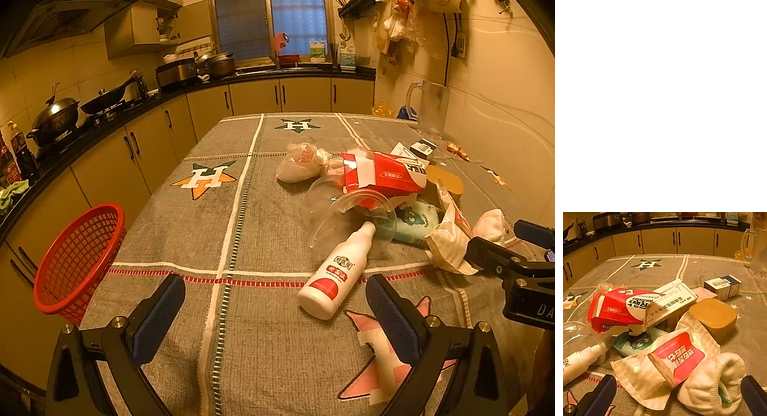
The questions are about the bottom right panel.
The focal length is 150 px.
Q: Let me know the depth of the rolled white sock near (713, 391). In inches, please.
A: 4.3 in.
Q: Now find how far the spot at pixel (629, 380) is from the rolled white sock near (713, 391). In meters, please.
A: 0.082 m.
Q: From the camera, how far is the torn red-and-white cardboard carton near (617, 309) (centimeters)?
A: 18.1 cm.
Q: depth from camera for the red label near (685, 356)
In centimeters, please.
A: 15.8 cm.
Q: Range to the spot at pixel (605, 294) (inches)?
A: 7.7 in.
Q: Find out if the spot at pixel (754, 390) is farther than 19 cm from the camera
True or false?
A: False.
